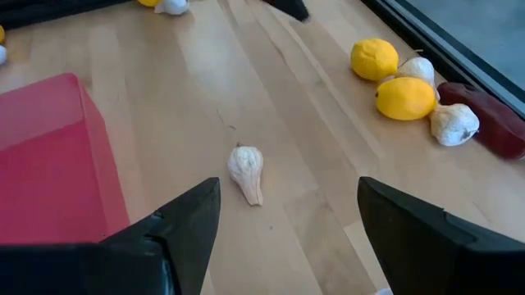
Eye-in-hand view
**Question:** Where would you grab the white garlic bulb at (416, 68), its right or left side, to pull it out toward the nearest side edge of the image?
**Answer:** Right.

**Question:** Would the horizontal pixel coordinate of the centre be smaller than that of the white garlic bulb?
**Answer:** Yes.

